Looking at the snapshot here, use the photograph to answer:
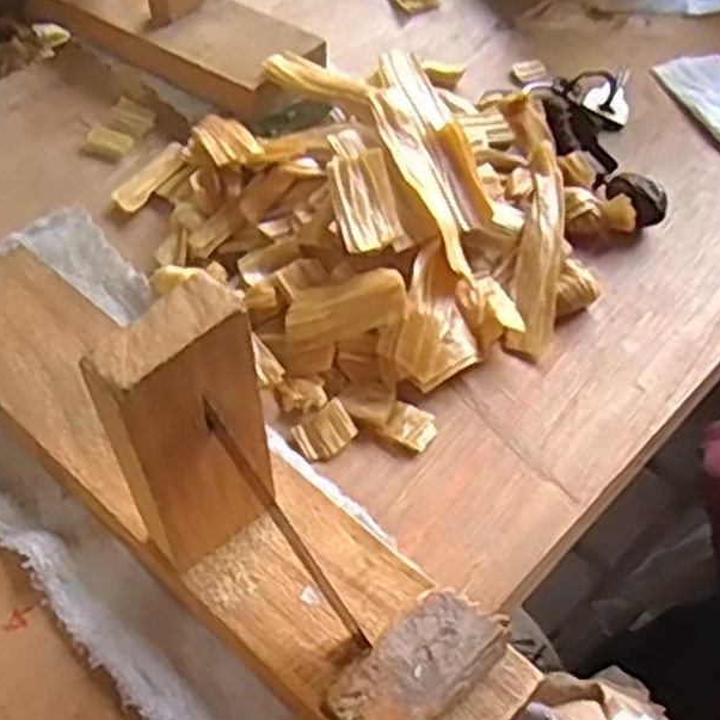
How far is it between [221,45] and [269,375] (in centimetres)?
20.8

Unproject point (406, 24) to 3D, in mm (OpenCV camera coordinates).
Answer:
(27, -197, 558)

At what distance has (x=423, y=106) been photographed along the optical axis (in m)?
0.440

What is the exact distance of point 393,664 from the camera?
267 mm

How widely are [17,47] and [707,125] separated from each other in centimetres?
48.0

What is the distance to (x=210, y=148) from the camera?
16.72 inches

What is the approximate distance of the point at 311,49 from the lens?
19.06 inches

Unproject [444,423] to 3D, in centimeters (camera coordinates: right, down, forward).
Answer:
(3.4, 2.6, 36.8)

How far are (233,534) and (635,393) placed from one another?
0.181 m

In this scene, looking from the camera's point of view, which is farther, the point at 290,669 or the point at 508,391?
the point at 508,391

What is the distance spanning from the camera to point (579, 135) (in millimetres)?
473

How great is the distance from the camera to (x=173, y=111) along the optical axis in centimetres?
49.2

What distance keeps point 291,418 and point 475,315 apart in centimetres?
9.2

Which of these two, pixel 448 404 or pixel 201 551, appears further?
pixel 448 404

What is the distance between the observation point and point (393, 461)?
1.164 ft

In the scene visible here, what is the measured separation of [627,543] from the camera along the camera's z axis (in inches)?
36.38

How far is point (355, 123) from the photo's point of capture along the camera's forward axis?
423mm

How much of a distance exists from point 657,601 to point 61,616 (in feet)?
1.529

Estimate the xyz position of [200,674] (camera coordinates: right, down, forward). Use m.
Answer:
(-0.053, 0.105, 0.293)

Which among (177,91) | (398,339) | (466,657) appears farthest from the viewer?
(177,91)

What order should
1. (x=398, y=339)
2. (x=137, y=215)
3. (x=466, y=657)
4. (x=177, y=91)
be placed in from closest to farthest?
(x=466, y=657) < (x=398, y=339) < (x=137, y=215) < (x=177, y=91)

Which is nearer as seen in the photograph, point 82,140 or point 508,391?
point 508,391

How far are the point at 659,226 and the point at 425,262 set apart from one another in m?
0.141
